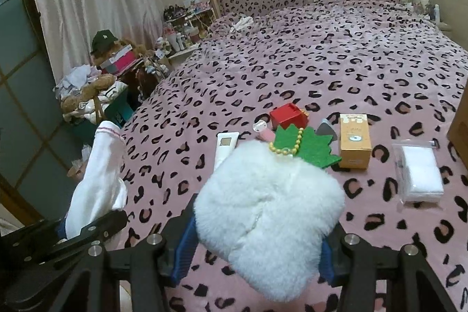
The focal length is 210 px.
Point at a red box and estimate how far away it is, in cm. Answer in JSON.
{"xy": [288, 117], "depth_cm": 37.3}
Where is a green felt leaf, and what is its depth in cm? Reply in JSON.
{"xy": [312, 144], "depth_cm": 10.4}
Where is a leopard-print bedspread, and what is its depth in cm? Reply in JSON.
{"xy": [326, 68], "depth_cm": 53.7}
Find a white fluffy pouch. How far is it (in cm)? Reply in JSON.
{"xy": [270, 206], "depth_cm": 8.2}
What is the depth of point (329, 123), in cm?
34.5
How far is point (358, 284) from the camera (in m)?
0.049
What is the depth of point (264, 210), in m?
0.082
